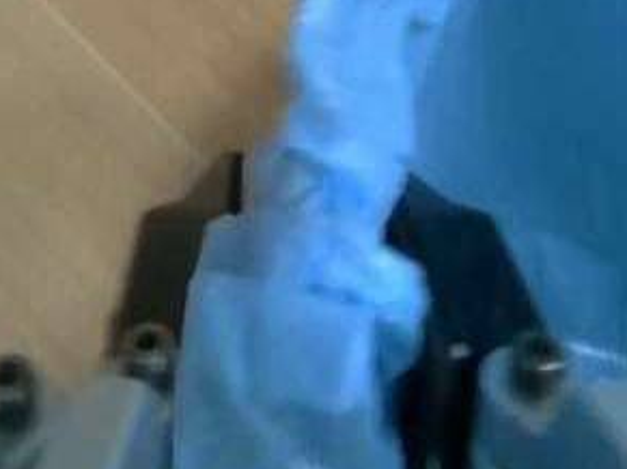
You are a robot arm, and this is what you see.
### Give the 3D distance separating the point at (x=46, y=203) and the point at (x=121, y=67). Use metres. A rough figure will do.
approximately 0.06 metres

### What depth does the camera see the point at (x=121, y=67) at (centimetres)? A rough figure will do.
approximately 33 centimetres

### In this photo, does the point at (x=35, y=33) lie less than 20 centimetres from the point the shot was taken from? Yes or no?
no

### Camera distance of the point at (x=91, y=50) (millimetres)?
approximately 334 millimetres

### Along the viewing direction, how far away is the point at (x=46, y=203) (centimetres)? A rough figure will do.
approximately 32 centimetres

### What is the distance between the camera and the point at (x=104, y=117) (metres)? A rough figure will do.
approximately 0.33 metres

